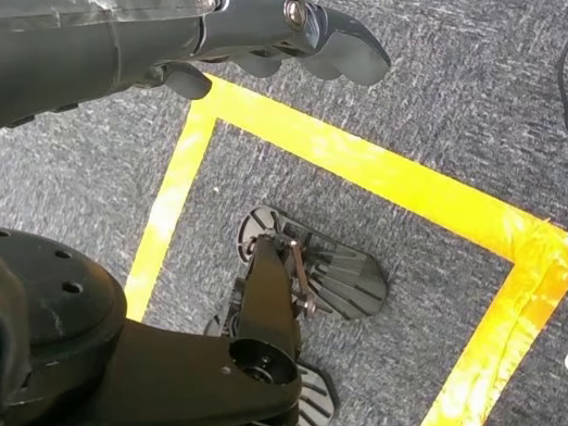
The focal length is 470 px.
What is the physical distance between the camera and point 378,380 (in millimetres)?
515

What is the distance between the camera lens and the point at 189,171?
0.587m

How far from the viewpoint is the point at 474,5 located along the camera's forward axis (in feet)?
1.472

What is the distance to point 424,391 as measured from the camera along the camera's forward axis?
1.620ft

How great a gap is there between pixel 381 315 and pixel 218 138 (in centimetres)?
28.5

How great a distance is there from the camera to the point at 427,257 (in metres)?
0.484

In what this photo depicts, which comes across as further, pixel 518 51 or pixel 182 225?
pixel 182 225

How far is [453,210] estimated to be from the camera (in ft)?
1.540

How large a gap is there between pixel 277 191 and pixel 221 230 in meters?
0.095

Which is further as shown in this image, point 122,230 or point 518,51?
point 122,230

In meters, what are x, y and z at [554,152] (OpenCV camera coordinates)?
(0.243, -0.054, 0.431)

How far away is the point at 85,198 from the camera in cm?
64.5

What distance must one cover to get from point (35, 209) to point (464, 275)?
23.63 inches

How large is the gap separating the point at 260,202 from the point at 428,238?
0.644 ft

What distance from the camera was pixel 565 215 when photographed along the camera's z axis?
43.2 cm

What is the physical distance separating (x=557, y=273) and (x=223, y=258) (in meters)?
0.361

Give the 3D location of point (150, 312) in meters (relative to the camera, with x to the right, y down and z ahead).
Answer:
(-0.183, 0.135, 0.638)

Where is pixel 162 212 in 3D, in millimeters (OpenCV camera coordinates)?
(-159, -1, 607)

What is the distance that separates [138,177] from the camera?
0.603 m

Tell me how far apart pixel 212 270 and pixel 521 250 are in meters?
0.352
